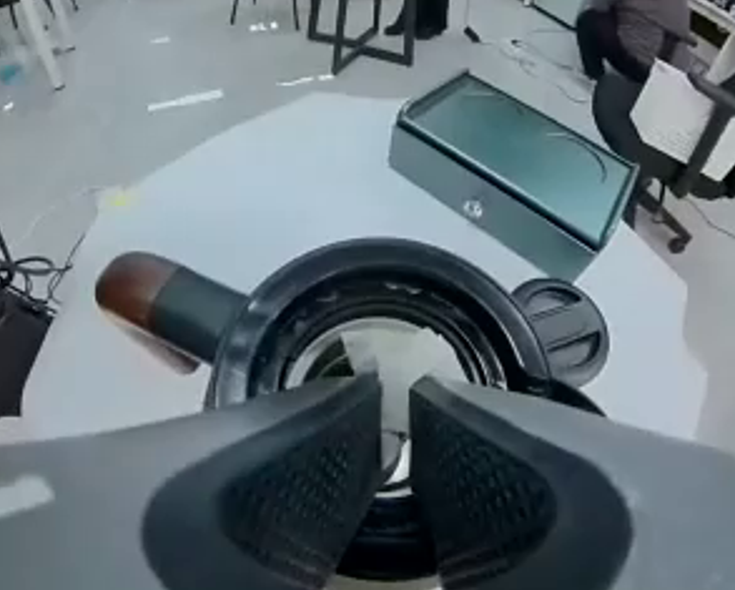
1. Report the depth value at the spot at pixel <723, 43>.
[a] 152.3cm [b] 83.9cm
a
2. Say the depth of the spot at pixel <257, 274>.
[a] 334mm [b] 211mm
a
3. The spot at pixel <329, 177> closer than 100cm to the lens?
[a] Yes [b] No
a
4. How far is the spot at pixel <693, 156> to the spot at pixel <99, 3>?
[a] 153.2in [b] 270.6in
a
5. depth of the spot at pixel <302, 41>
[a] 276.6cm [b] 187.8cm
b
